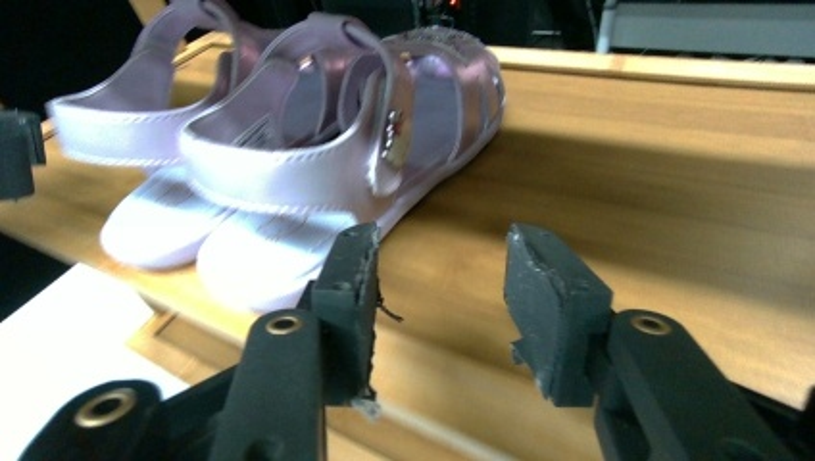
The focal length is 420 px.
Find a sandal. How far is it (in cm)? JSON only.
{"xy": [396, 97], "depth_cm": 12.9}
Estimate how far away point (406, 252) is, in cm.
15.7
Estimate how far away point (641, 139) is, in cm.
18.6
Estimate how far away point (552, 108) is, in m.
0.215
